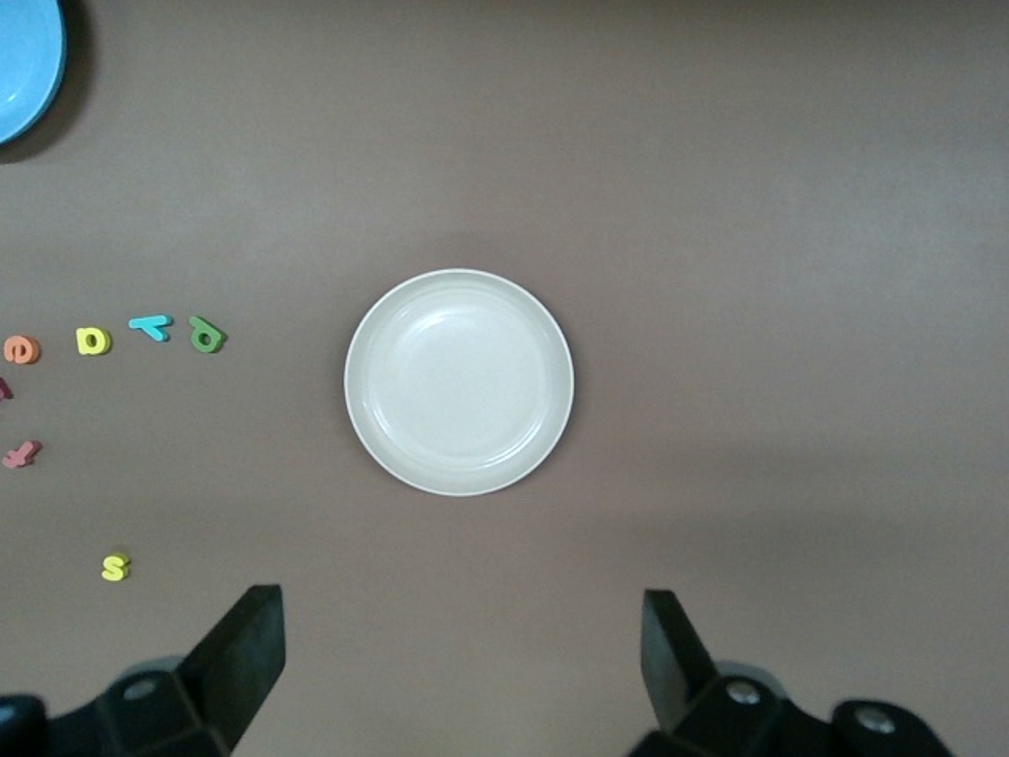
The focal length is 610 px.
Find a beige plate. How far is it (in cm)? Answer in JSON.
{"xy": [459, 382], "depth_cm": 54.8}
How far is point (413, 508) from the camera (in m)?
0.567
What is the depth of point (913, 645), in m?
0.575
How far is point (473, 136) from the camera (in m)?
0.527
